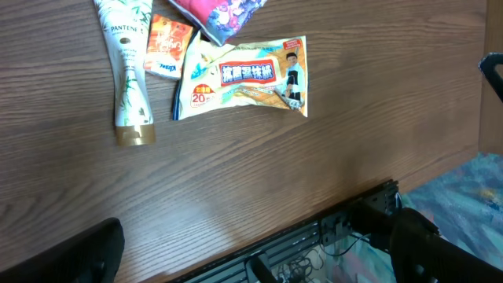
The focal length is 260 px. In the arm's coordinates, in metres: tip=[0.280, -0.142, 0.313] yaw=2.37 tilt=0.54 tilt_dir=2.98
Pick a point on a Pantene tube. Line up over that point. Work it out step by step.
Pantene tube: at (122, 14)
Spot straight below the gripper: (156, 132)
Gap right in the image ≈ -0.037 m
Gap up in the image ≈ 0.151 m
Image right, in the arm's axes = (cos(yaw), sin(yaw)) = (cos(2.37), sin(2.37)) = (-0.717, 0.697)
Image up, in the arm's axes = (-sin(yaw), cos(yaw)) = (-0.697, -0.717)
Move = gap right * image right + gap up * image up = -0.037 * (-0.717, 0.697) + 0.151 * (-0.697, -0.717) = (-0.079, -0.134) m
Target = tip + move = (0.280, -0.142) + (-0.079, -0.134) = (0.201, -0.276) m
Distance to move = sqrt((-0.079)^2 + (-0.134)^2) = 0.156 m
Lined up already (within 0.02 m)? 0.156 >= 0.02, so no
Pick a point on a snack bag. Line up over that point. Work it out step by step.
Snack bag: at (250, 74)
Spot straight below the gripper: (156, 132)
Gap right in the image ≈ 0.132 m
Gap up in the image ≈ 0.088 m
Image right, in the arm's axes = (cos(yaw), sin(yaw)) = (cos(2.37), sin(2.37)) = (-0.717, 0.697)
Image up, in the arm's axes = (-sin(yaw), cos(yaw)) = (-0.697, -0.717)
Move = gap right * image right + gap up * image up = 0.132 * (-0.717, 0.697) + 0.088 * (-0.697, -0.717) = (-0.156, 0.029) m
Target = tip + move = (0.280, -0.142) + (-0.156, 0.029) = (0.124, -0.113) m
Distance to move = sqrt((-0.156)^2 + 0.029^2) = 0.159 m
Lined up already (within 0.02 m)? 0.159 >= 0.02, so no
